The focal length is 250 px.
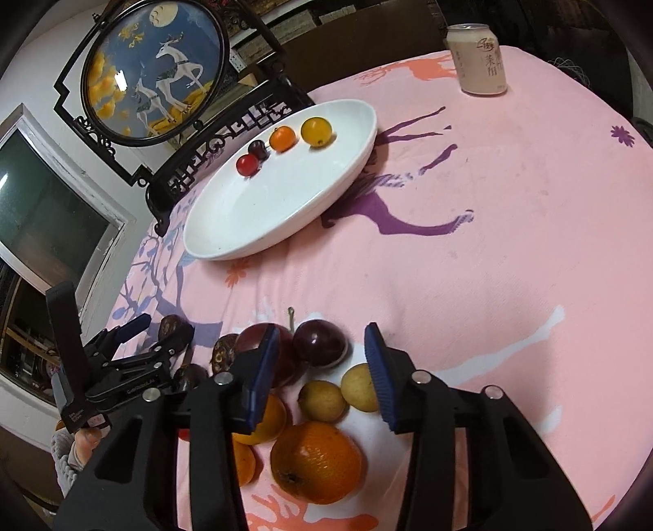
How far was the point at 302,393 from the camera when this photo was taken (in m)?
0.117

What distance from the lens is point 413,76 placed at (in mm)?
293

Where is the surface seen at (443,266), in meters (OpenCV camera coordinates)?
(0.070, 0.000, 0.136)

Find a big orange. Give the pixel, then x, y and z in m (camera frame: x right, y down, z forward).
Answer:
(316,462), at (-0.003, 0.082, 0.082)

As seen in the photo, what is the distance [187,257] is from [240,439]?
0.251m

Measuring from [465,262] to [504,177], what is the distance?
0.080 m

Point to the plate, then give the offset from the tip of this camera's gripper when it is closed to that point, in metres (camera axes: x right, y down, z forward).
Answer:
[229, 213], offset (-0.119, -0.103, 0.165)

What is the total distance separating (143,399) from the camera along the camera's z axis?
0.190 ft

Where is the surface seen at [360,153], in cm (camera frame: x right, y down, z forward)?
(2.8, -8.3, 17.1)

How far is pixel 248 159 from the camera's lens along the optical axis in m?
0.305

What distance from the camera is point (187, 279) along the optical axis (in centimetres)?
26.9

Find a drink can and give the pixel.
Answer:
[478,59]

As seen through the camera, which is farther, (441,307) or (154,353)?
(154,353)

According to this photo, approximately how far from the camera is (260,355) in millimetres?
93

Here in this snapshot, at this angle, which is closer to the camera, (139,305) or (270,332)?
(270,332)

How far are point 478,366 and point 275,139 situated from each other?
0.328 m

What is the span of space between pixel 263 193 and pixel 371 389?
0.789 ft

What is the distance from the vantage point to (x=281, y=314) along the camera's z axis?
0.175 m

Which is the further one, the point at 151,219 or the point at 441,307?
the point at 151,219

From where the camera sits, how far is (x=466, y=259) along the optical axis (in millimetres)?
130

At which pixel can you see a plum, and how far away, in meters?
[320,343], 0.123 meters
